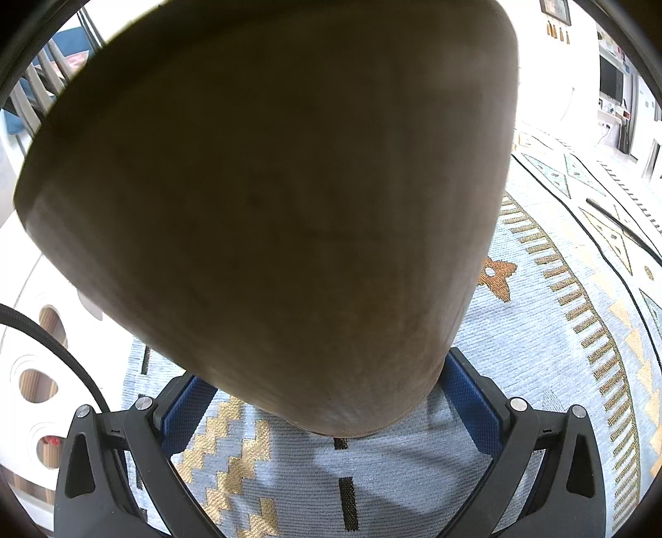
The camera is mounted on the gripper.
Operator: How far into the scene is the surface at (x=256, y=420), counting from the camera? (Unit: mm)
Robot: approximately 106 mm
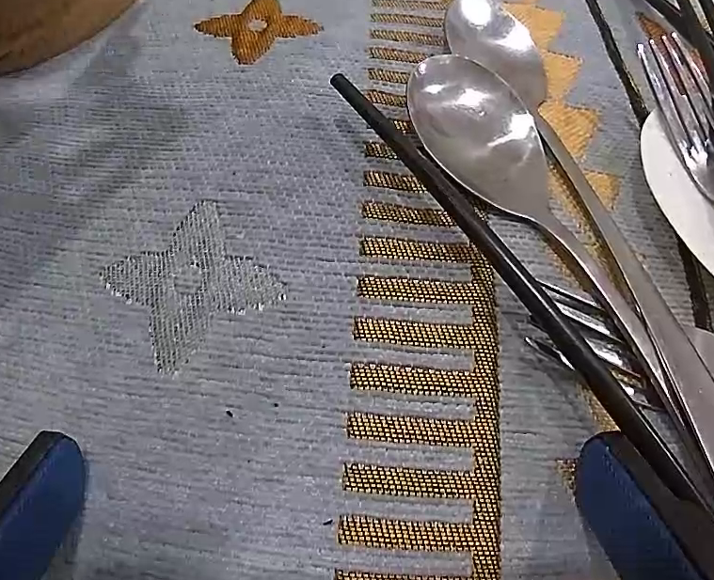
Operator: How far into the scene is the surface at (x=18, y=252), counting from the camera? (Unit: mm)
Robot: approximately 130 mm
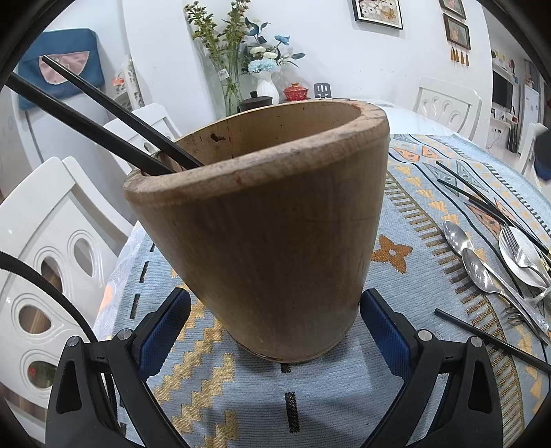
Operator: How far into the scene is the surface at (x=219, y=114), counting from the camera? (Unit: mm)
Robot: approximately 766 mm
